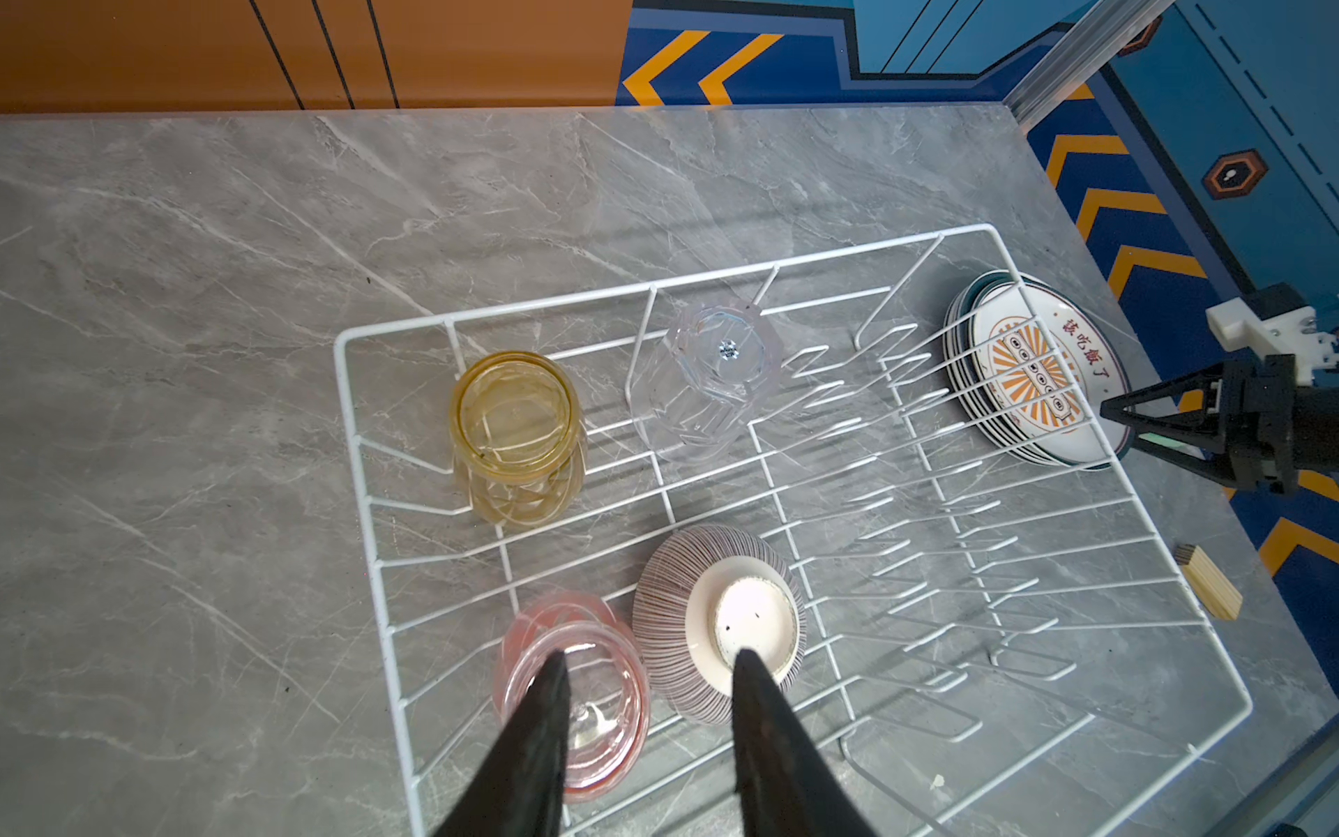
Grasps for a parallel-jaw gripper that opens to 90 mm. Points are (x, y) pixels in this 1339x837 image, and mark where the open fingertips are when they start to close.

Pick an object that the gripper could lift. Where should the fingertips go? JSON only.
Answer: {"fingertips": [[430, 450], [600, 442]]}

